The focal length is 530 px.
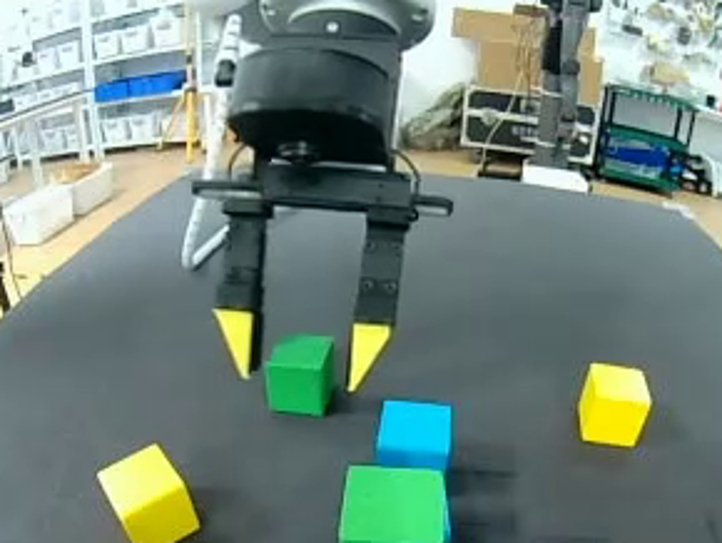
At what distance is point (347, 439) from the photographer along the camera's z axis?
9.77 inches

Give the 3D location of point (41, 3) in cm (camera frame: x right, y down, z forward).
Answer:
(-310.2, -277.4, 394.8)

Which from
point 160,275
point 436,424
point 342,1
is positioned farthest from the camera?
point 160,275

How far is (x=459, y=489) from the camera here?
218 millimetres

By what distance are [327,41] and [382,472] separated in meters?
0.17

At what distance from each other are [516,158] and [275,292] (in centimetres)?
354.0

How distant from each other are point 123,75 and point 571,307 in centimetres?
490.1

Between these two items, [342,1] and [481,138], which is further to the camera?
[481,138]

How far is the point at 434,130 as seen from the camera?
410.0 centimetres

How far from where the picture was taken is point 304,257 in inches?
17.27

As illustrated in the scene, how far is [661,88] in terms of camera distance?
12.417 feet

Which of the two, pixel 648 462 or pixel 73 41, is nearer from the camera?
pixel 648 462

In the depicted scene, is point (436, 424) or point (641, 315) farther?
point (641, 315)

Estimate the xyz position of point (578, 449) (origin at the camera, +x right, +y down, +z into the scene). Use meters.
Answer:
(0.109, 0.087, 0.237)

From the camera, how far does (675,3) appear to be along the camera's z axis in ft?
11.36

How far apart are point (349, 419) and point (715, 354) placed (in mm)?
267

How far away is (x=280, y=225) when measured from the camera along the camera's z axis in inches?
19.84

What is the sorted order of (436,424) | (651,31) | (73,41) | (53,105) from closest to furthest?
1. (436,424)
2. (53,105)
3. (651,31)
4. (73,41)

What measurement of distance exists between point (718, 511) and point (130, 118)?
4992 millimetres

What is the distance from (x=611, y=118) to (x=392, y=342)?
4097 millimetres

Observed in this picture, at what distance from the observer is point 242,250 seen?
27.4 centimetres

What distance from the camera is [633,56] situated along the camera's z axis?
3744 millimetres

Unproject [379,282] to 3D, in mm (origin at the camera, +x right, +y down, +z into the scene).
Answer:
(9, 6, 266)
